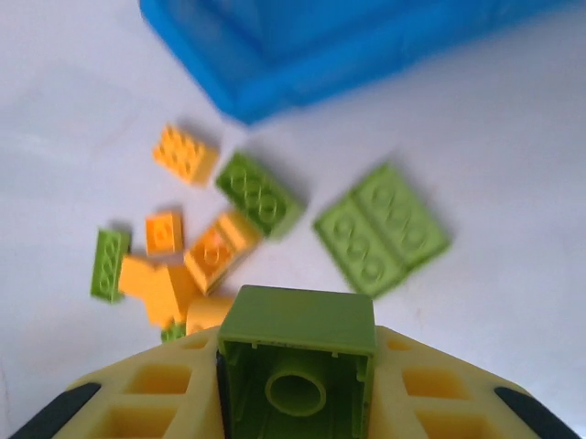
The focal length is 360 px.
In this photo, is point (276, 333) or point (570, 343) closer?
point (276, 333)

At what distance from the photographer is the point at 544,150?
0.194 m

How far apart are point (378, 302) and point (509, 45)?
6.67 inches

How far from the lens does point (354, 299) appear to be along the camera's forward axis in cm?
8.4

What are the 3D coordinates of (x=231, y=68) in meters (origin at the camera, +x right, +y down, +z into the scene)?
(-0.037, -0.094, 0.223)

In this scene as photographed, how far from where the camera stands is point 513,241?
0.198m

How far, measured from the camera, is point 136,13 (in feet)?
1.135

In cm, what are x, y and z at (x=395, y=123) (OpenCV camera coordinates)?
(6.7, -6.2, 23.0)

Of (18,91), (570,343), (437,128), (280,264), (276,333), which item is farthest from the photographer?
(18,91)

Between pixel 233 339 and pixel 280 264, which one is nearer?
pixel 233 339

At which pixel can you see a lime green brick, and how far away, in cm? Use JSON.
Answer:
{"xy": [298, 320], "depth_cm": 7.6}

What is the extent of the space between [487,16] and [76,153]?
0.379m

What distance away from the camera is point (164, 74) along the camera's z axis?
0.324 metres

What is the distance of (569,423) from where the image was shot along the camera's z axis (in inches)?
7.15

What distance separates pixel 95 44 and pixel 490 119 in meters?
0.381

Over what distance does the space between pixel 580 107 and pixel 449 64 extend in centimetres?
7.3

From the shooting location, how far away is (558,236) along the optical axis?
18.9cm

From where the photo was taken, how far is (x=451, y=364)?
7.1cm
